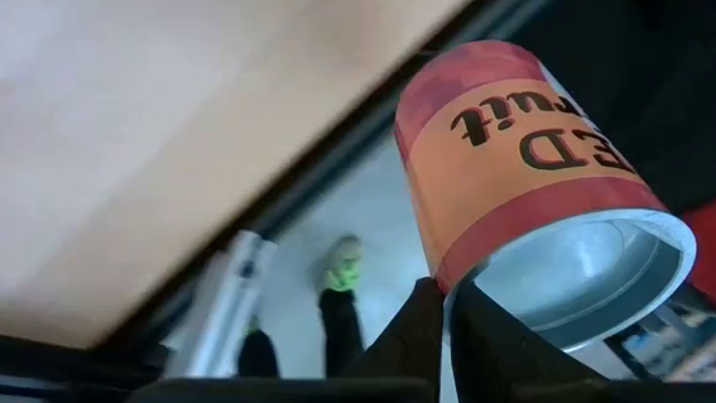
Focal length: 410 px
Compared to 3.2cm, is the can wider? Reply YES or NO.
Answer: YES
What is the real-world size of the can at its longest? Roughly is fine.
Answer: Approximately 10cm.
